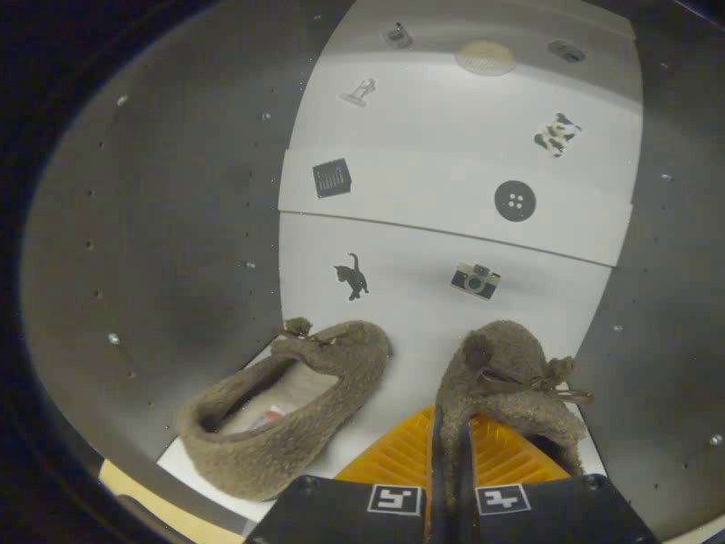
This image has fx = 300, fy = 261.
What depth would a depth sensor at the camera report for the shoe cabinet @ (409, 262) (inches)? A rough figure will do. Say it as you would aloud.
Eleven inches.
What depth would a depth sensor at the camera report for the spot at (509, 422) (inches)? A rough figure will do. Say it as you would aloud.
Four inches.
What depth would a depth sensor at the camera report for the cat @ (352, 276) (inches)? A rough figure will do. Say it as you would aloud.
Twelve inches.
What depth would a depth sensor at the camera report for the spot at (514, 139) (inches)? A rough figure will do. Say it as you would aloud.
Eight inches.
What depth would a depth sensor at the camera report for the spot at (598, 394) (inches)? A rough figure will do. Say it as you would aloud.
Seven inches.
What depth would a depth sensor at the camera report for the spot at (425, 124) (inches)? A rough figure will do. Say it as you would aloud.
Nine inches.
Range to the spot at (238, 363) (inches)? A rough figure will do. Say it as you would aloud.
Eleven inches.
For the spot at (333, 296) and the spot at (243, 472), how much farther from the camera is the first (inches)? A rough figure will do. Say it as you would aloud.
Eight inches.
